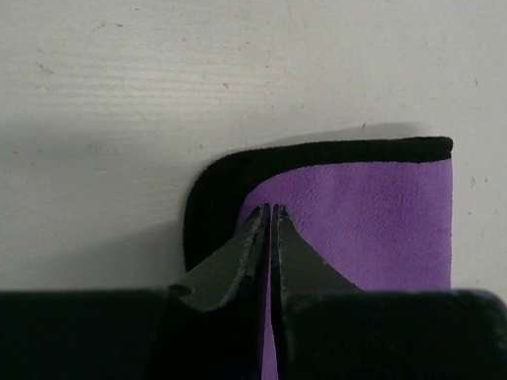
Operator: Can you see if the purple towel at (376, 218) is left of the fingertips? Answer yes or no.
Robot: No
Operator: Determine the axial distance between the fingertips and the purple towel at (376, 218). I need it in m.
Robot: 0.020 m
